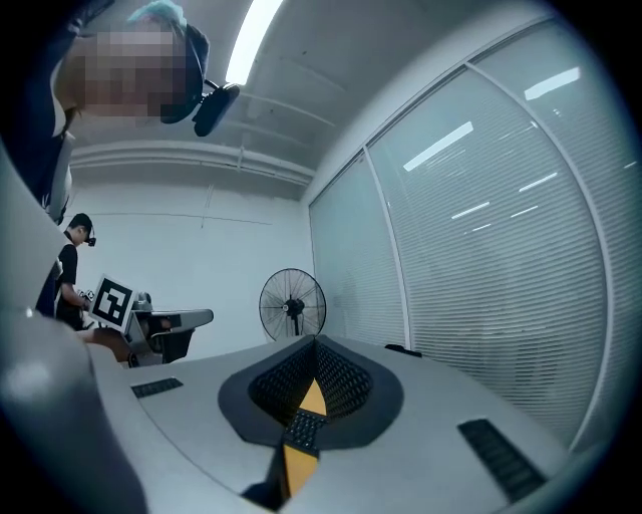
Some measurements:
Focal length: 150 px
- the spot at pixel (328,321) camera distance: 55.9in.
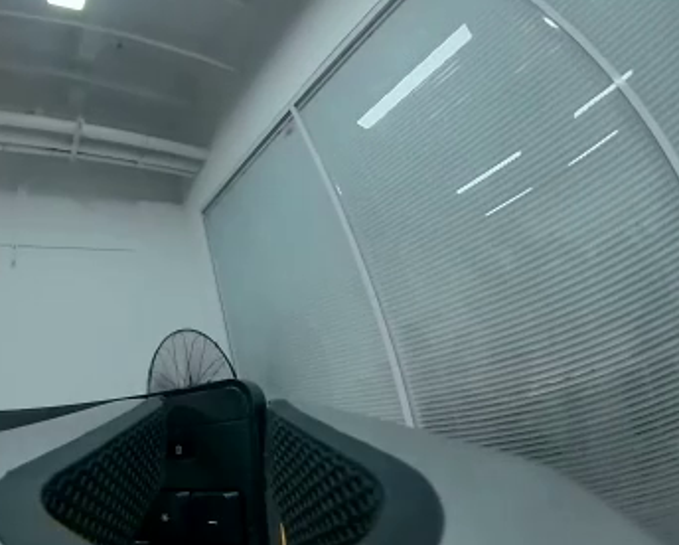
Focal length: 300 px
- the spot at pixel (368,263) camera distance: 40.6in.
